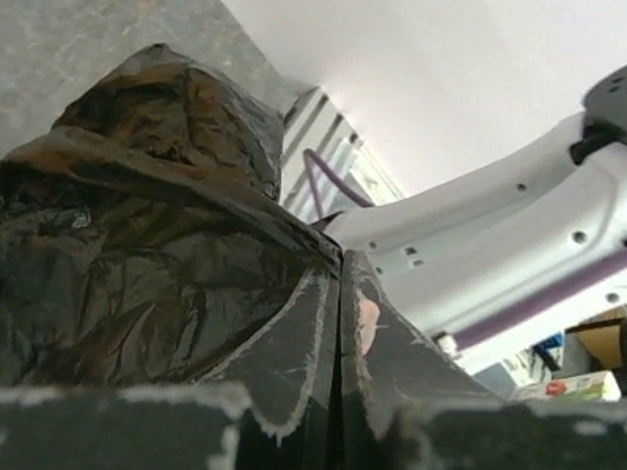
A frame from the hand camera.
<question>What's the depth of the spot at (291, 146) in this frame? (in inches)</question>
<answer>~28.7in</answer>
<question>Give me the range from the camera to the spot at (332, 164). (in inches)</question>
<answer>~30.4in</answer>
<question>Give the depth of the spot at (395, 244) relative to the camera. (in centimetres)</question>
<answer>~41.4cm</answer>
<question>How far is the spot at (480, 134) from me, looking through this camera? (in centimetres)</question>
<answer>~75.8cm</answer>
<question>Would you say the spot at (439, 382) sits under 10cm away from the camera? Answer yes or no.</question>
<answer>Yes</answer>
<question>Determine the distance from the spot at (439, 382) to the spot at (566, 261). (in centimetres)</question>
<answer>~23.9cm</answer>
